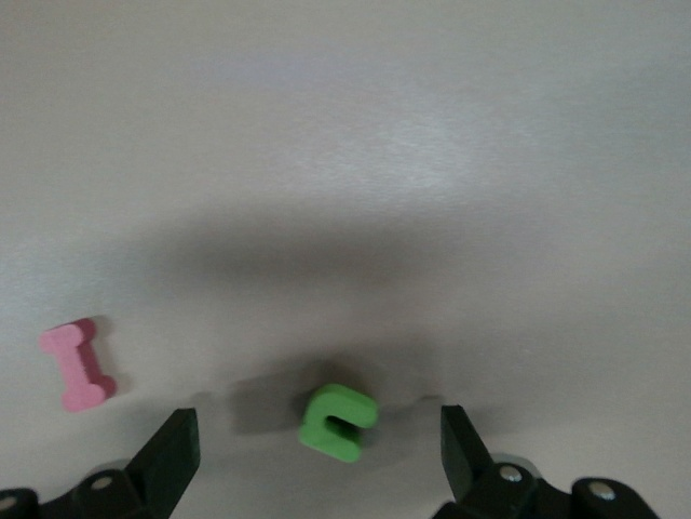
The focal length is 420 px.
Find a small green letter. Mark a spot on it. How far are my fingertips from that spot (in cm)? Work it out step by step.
Where the fingertips would meet: at (320, 413), depth ≈ 16.4 cm
Small green letter: at (336, 422), depth ≈ 15.3 cm
Forward = object depth − fingertip depth = 15.3 − 16.4 = -1.1 cm
Right of the fingertips ≈ 0.6 cm
Down from the fingertips ≈ -0.1 cm
Distance = √(forward² + right² + down²) = √((-1.1)² + 0.6² + (-0.1)²) = 1.3 cm
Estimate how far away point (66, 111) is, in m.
0.147
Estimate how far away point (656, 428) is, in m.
0.154
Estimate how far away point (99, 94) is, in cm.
14.6
